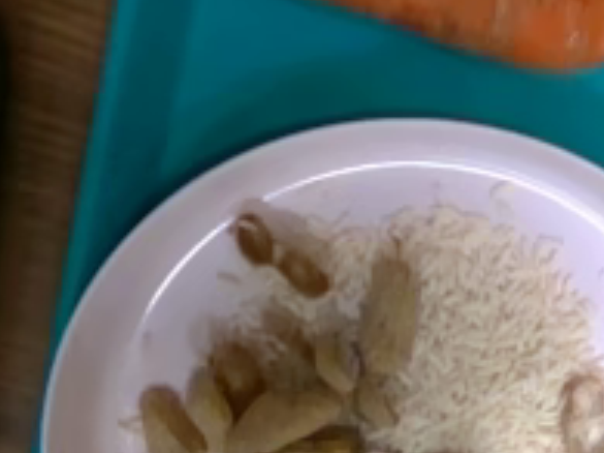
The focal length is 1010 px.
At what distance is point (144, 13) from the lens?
247 mm

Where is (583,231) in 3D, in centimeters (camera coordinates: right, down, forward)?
(7.1, 0.1, 24.7)

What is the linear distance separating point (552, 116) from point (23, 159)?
0.133 m

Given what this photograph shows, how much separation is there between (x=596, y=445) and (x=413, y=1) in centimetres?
12.5

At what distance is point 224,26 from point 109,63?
2.8cm

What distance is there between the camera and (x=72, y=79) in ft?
0.873

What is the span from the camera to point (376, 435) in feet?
0.840

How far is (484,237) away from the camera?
9.91 inches

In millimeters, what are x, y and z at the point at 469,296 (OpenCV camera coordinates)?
(43, 18, 253)

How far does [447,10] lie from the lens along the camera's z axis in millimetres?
221

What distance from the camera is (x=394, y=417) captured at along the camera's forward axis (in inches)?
10.01

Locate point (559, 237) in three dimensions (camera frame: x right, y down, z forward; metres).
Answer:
(0.065, 0.003, 0.249)

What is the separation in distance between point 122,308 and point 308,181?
0.056 metres

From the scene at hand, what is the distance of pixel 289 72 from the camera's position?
25.6 cm

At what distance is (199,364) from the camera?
269 millimetres

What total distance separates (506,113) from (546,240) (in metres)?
0.034

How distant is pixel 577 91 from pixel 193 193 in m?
0.097

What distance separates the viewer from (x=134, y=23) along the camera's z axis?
0.808 ft
